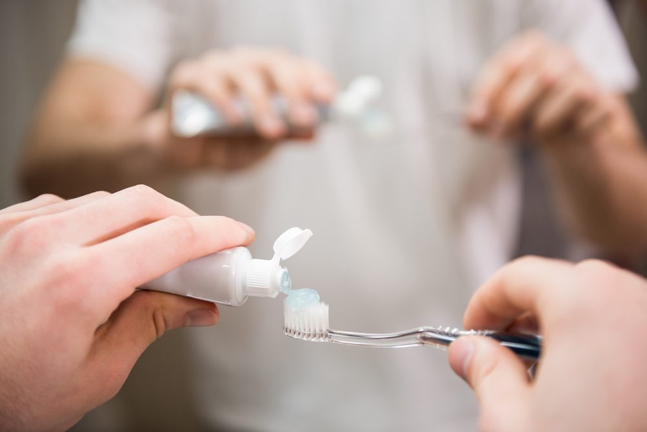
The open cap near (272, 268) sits 0.22 metres from the camera.
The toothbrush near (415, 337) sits 0.25 metres from the camera.
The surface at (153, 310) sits 0.23 metres from the camera.
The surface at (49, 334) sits 0.19 metres from the camera.
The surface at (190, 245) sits 0.21 metres from the camera.
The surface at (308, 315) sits 0.24 metres from the camera.
